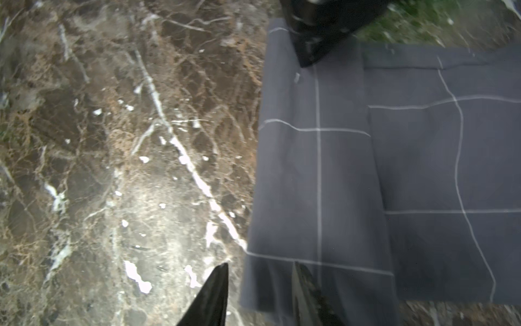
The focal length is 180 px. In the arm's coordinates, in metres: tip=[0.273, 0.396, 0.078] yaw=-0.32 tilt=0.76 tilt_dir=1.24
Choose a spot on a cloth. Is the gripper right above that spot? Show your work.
Cloth: at (388, 198)
Spot straight below the gripper: (258, 256)
Offset right in the picture ≈ 0.111 m
Offset up in the picture ≈ 0.043 m
Picture right, in the arm's axes = (cos(yaw), sin(yaw)) = (cos(-0.32), sin(-0.32)) = (0.949, -0.315)
Picture up, in the arm's axes = (-sin(yaw), cos(yaw)) = (0.315, 0.949)
Move = offset right × picture right + offset up × picture up = 0.111 × (0.949, -0.315) + 0.043 × (0.315, 0.949) = (0.119, 0.006) m
Target = tip + move = (0.273, 0.396) + (0.119, 0.006) = (0.392, 0.402) m
Distance to move = √(0.119² + 0.006²) = 0.119 m
Lined up (within 0.02 m)? 0.119 ≥ 0.02, so no
